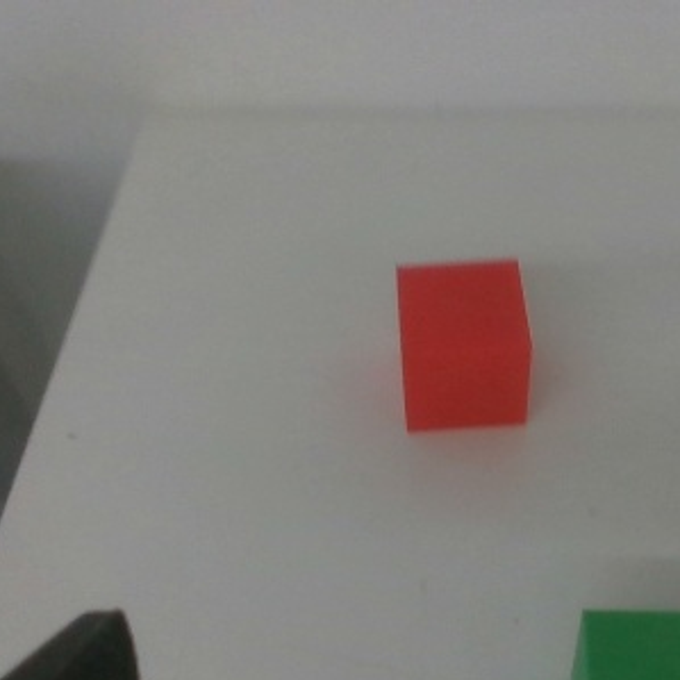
What would a ruler say the red cube is, lengthwise? (Unit: metres) Just the number.

0.069

will need to grip the red cube, how wide is it
(Unit: metres) Just the number.

0.050

depth of the red cube
(Unit: metres) Just the number.

0.416

